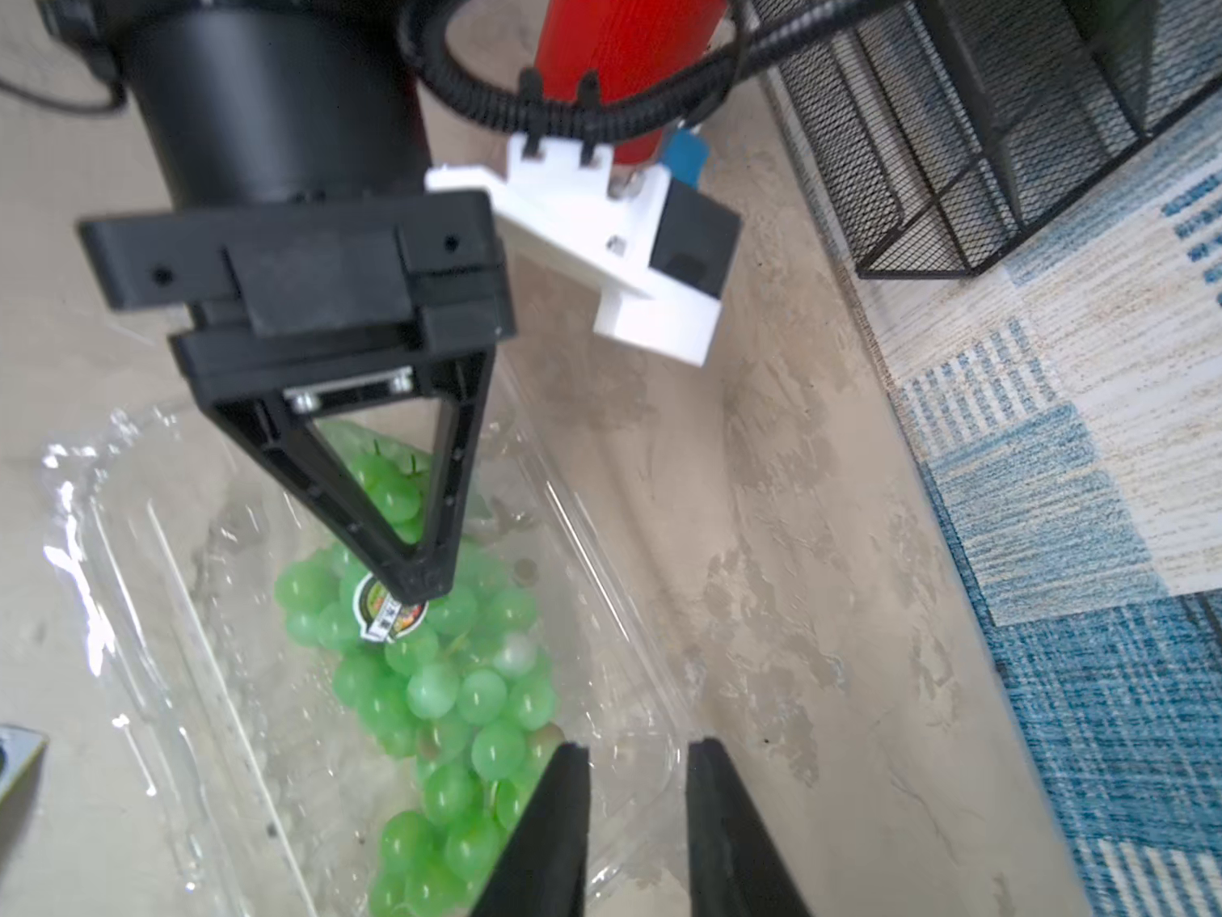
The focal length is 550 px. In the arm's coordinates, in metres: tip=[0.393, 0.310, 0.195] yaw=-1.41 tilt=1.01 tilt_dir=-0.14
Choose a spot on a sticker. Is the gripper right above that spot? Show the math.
Sticker: pixel (387, 621)
Going straight down, the gripper lands at: (483, 776)
Gap right in the picture: about -0.044 m
Gap up in the picture: about 0.048 m
Picture right, in the arm's axes = (cos(yaw), sin(yaw)) = (cos(-1.41), sin(-1.41)) = (0.160, -0.987)
Picture up, in the arm's axes = (-sin(yaw), cos(yaw)) = (0.987, 0.160)
Move = gap right * picture right + gap up * picture up = -0.044 * (0.160, -0.987) + 0.048 * (0.987, 0.160) = (0.040, 0.051) m
New position = tip + move = (0.393, 0.310) + (0.040, 0.051) = (0.433, 0.361) m
Length of the move = sqrt(0.040^2 + 0.051^2) = 0.065 m
Lined up (within 0.02 m)? 0.065 >= 0.02, so no
